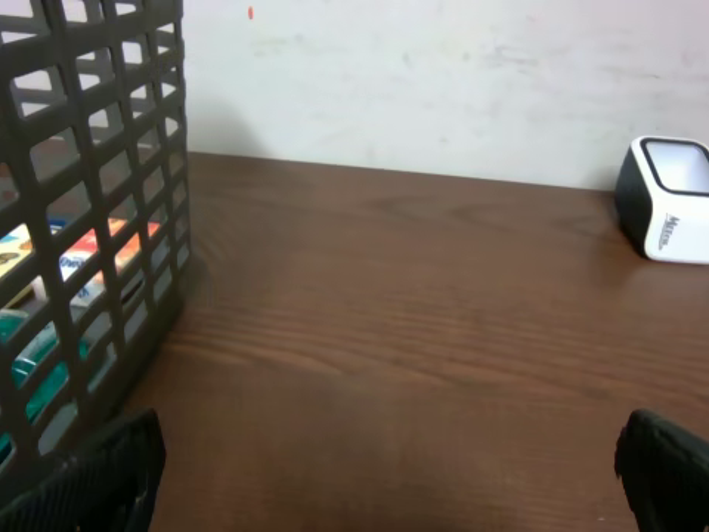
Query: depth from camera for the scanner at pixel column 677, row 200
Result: 42.3 cm
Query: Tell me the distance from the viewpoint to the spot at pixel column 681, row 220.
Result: 42.3 cm
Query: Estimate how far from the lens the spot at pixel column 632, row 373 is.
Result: 32.4 cm
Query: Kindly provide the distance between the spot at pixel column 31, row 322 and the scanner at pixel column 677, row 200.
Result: 48.9 cm
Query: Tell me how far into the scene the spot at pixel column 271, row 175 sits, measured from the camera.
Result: 58.0 cm
